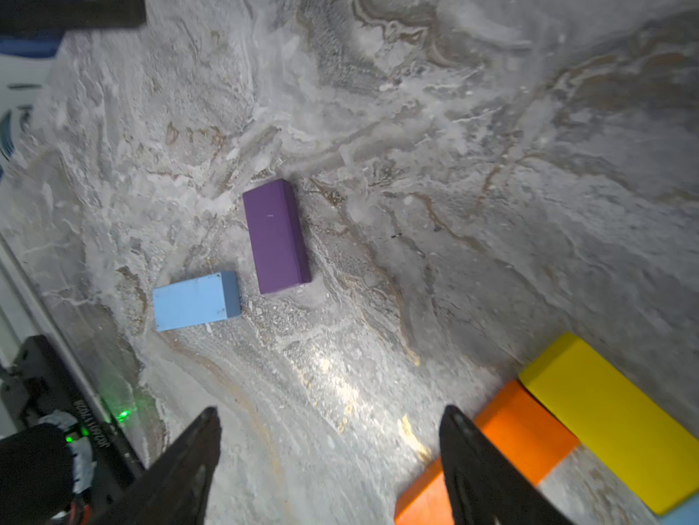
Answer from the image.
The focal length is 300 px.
Query: Depth check: which is nearer the camera, the point at (457, 241) or the point at (75, 215)?
Result: The point at (457, 241).
Query: Which of the point at (240, 49) or the point at (50, 373) is the shorter distance from the camera?
Result: The point at (240, 49).
Query: Based on this photo, what's the distance between the point at (240, 49) and the point at (151, 228)?
Result: 14.1 cm.
